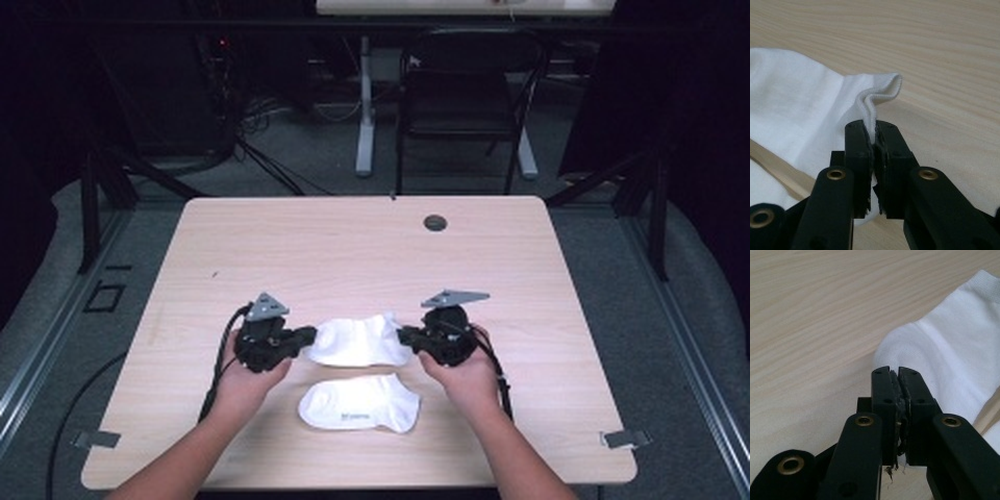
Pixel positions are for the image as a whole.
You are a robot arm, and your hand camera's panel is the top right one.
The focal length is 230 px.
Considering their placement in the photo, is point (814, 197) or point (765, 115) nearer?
point (814, 197)

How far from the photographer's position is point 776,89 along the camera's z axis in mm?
170

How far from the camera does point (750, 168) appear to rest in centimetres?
17.7

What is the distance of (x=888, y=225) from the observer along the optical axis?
0.15m

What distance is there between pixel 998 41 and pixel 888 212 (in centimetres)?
20.8

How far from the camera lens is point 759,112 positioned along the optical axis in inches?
6.75

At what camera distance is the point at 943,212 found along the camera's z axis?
0.185 feet

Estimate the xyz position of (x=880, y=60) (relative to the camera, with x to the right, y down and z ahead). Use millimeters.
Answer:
(5, -64, 229)

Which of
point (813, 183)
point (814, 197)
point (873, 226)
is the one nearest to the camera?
point (814, 197)

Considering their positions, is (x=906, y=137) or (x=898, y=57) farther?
(x=898, y=57)

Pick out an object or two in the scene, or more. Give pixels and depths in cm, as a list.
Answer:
- sock [785,104]: 17.3 cm

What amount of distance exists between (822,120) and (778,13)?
0.746 ft

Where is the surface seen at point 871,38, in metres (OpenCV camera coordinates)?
(-0.004, -0.094, 0.248)

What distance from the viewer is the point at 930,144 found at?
0.18 m

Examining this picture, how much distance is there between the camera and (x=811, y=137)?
0.556 feet

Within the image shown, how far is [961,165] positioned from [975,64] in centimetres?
9.6

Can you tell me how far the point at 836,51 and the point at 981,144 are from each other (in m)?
0.17

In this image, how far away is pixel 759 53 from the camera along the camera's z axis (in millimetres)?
167
